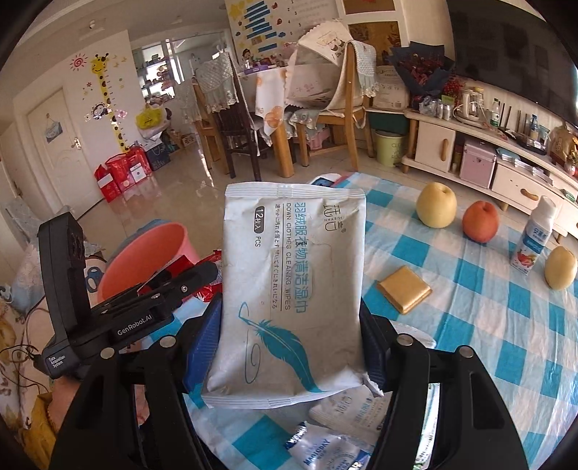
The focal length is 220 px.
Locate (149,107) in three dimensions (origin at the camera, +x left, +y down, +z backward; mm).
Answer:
(1983, -1841, -2365)

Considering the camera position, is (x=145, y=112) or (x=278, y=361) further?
(x=145, y=112)

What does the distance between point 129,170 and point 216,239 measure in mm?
2167

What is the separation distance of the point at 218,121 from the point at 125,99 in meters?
2.149

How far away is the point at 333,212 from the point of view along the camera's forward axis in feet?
0.375

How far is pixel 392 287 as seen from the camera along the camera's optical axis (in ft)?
0.898

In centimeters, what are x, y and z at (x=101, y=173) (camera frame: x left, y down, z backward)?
(239.2, -80.0, -204.5)

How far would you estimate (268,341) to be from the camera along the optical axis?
97 millimetres

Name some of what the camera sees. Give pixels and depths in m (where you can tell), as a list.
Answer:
- red apple (480, 221): 0.278 m
- yogurt bottle (534, 239)
- gold square packet (404, 288): 0.267 m
- bin (149, 257): 0.429 m
- pear (436, 204): 0.318 m

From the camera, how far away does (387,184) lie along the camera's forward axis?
0.485 m

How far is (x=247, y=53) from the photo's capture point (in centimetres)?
196.3

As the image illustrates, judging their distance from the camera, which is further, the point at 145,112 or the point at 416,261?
the point at 145,112

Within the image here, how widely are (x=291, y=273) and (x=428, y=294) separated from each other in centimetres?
25.2

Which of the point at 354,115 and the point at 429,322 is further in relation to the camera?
the point at 354,115

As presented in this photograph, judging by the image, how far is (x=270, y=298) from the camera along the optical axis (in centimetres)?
10.3

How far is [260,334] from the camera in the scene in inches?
3.87

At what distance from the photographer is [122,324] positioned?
10.4 cm

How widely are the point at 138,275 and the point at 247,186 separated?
17.65 inches
